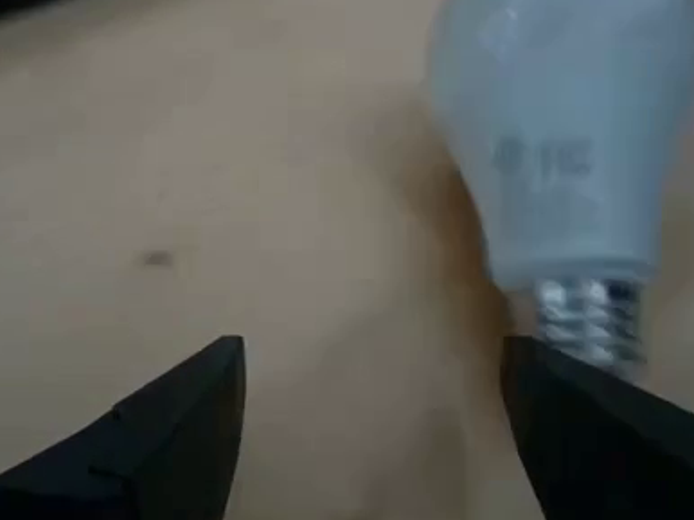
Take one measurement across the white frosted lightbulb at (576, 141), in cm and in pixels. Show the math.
True span: about 5.3 cm
Edge pixels: (433, 112), (669, 161)
Span in the image = sqrt((669 - 433)^2 + (161 - 112)^2) = 241 px
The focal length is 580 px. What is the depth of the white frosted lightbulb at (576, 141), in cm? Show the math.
Distance = focal length * true span / span in the image = 580 * 5.3 / 241 = 12.8 cm
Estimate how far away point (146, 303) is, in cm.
13.3
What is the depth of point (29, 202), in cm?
14.2
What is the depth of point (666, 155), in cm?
12.6
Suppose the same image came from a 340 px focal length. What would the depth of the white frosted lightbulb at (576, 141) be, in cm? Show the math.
Distance = focal length * true span / span in the image = 340 * 5.3 / 241 = 7.5 cm
